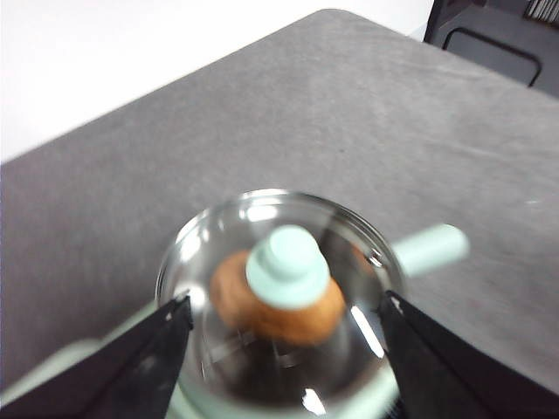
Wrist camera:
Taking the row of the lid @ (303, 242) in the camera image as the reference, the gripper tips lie below it.
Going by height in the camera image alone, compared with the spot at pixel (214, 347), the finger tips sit higher.
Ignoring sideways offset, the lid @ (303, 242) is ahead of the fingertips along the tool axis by 0.10 meters.
